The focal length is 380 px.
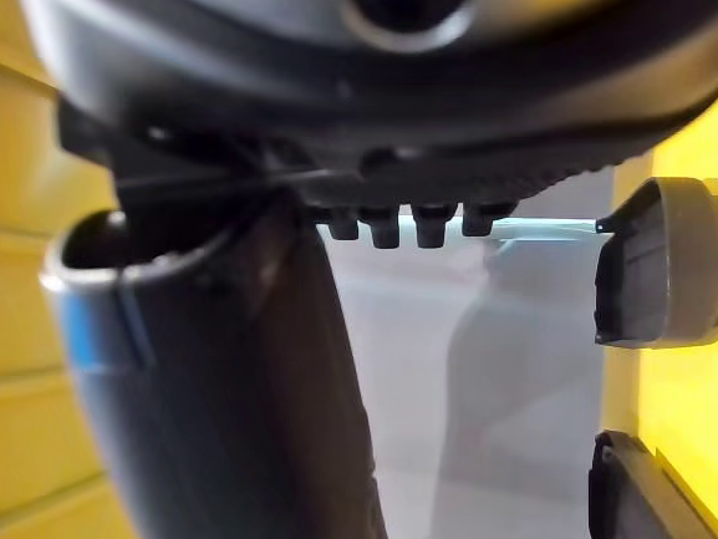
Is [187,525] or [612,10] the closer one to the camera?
[612,10]

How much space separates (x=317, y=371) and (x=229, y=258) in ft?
0.080

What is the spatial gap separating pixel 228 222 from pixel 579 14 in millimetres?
45

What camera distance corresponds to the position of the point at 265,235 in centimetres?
5.2

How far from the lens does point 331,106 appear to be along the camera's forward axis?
4.3cm

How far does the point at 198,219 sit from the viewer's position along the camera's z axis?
0.164 feet

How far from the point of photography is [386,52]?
1.59 inches

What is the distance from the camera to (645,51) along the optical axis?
3.9cm

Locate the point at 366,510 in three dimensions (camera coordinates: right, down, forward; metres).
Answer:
(0.001, 0.047, 0.071)

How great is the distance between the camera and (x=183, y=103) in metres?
0.044

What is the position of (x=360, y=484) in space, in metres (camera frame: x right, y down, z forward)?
(0.000, 0.041, 0.070)

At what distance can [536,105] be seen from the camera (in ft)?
0.140

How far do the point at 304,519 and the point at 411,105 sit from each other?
6.4 cm

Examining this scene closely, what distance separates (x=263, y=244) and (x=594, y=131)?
4.4 cm

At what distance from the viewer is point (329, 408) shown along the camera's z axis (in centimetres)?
6.4

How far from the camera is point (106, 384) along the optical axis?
5.4 centimetres

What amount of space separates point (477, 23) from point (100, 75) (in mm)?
41

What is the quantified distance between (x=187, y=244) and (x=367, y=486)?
56 millimetres

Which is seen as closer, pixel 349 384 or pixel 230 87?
pixel 230 87

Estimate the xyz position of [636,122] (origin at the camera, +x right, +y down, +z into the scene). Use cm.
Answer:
(3.4, -1.8, 4.5)
